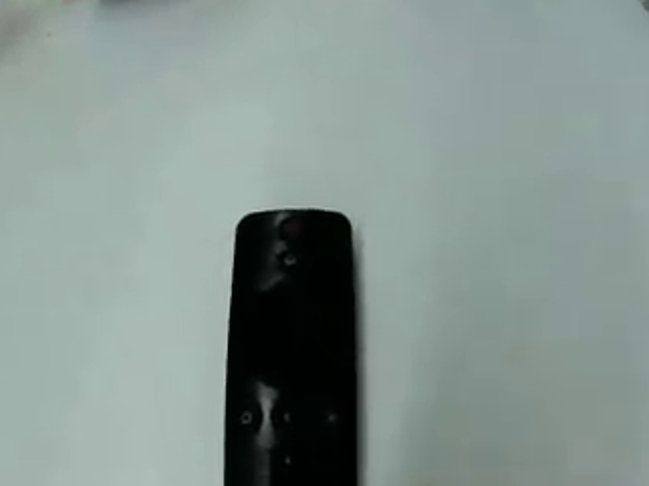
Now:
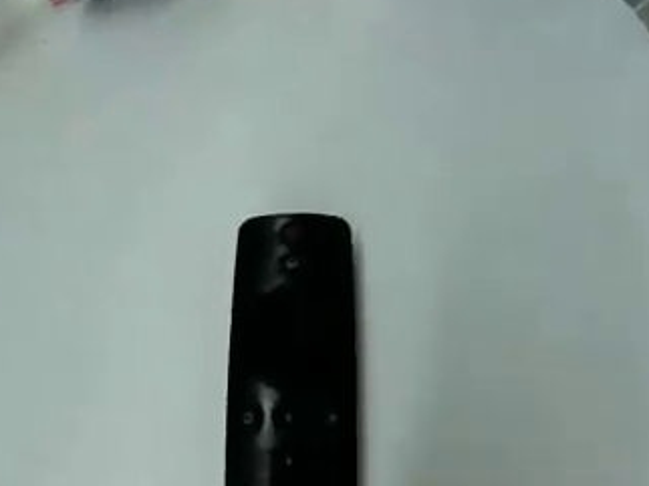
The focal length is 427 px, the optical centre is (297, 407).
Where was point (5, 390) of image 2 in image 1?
[45, 403]
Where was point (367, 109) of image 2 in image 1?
[417, 110]
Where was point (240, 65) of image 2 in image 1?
[281, 59]
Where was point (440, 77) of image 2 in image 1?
[482, 79]
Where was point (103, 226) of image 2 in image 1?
[149, 226]
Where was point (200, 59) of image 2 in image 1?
[236, 51]
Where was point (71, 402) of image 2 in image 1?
[125, 415]
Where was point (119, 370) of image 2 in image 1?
[179, 380]
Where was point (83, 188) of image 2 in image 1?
[121, 184]
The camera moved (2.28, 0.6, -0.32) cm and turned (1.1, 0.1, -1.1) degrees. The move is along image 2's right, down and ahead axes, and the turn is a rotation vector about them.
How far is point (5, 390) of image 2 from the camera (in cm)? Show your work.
Match in image 1: (45, 403)
Lens distortion: too large to triangulate
Depth ≈ 13.8 cm
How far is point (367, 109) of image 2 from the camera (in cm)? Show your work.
Match in image 1: (417, 110)
Lens distortion: too large to triangulate
Depth ≈ 15.0 cm
